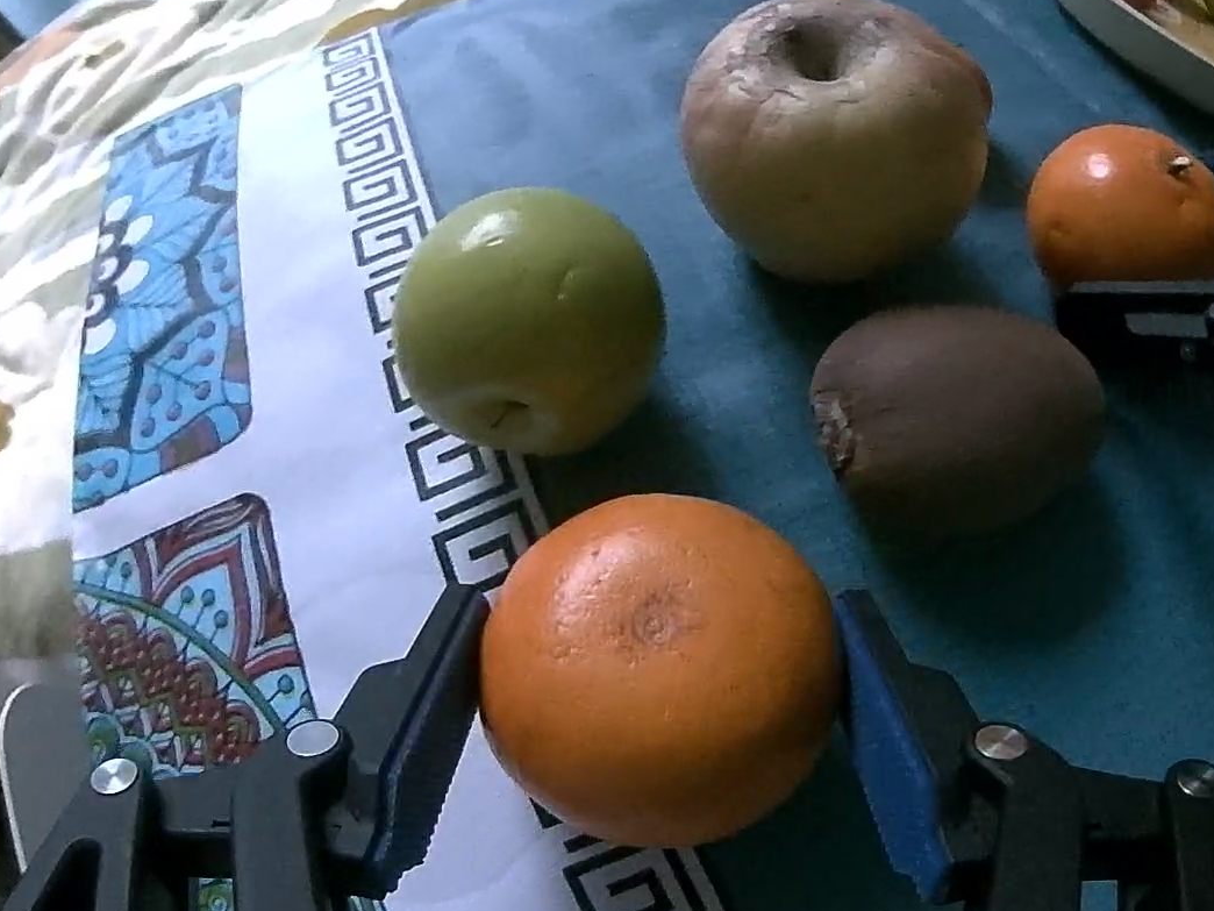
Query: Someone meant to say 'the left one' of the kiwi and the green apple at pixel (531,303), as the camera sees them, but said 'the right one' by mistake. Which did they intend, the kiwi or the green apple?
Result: the green apple
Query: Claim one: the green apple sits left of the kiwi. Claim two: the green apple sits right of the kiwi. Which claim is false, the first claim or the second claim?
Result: the second claim
